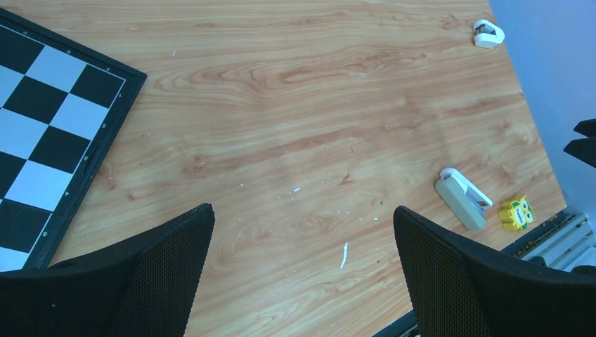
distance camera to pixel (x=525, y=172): 59.7 centimeters
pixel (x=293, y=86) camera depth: 41.4 centimeters
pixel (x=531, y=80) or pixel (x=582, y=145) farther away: pixel (x=531, y=80)
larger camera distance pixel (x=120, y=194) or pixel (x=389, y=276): pixel (x=389, y=276)
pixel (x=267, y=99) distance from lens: 39.4 centimeters
